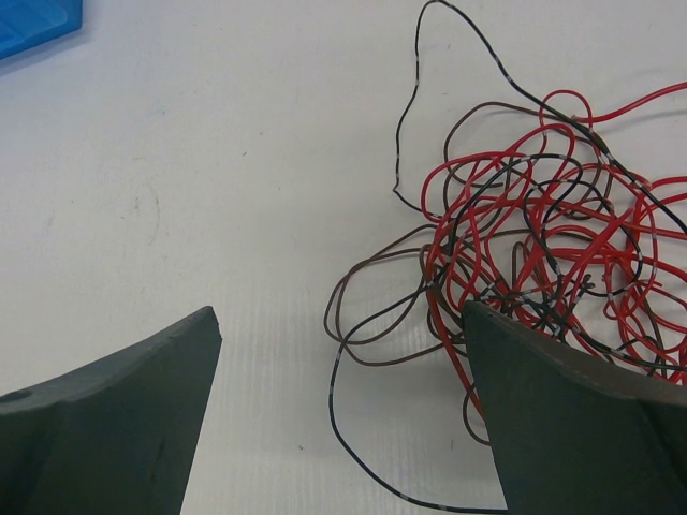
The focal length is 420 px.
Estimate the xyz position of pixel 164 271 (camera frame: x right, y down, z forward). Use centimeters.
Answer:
(-11.6, 0.6, 26.8)

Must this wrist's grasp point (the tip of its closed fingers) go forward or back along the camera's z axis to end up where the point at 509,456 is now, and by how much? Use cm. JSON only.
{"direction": "back", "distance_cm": 3.9}

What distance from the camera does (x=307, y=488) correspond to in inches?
8.60

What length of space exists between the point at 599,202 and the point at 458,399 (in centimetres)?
11.9

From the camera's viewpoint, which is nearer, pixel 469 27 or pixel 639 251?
pixel 639 251

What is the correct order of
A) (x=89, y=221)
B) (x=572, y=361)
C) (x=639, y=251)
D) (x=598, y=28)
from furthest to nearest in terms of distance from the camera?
1. (x=89, y=221)
2. (x=598, y=28)
3. (x=639, y=251)
4. (x=572, y=361)

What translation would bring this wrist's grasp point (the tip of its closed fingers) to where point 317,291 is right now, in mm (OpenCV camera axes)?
(-14, -2, 88)

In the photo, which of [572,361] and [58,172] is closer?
[572,361]

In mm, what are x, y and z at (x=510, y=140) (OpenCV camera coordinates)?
(89, -66, 224)

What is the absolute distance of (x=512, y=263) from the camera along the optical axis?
20.9cm

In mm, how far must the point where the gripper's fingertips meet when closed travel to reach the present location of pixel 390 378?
84

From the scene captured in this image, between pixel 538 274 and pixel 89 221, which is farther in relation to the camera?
pixel 89 221

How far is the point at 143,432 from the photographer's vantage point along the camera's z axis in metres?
0.092

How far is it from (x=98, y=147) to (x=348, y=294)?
0.728 ft

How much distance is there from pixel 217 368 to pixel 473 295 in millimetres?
151

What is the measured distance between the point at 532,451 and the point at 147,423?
0.291ft

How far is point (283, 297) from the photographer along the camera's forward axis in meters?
0.242

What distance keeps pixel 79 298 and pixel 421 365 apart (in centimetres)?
23.2

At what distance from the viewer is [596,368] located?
86 mm

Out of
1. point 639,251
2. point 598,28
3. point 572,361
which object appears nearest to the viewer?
point 572,361

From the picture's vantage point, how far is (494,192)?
0.720ft

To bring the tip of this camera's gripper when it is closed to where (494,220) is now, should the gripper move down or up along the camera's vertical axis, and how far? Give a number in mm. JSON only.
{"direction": "up", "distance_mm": 40}

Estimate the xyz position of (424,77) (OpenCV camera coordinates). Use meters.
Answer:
(0.047, -0.109, 0.244)

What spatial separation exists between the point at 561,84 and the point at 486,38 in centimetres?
5.1

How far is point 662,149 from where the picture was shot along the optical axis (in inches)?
7.98

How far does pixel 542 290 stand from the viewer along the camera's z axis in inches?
7.57

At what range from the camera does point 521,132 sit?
8.78 inches
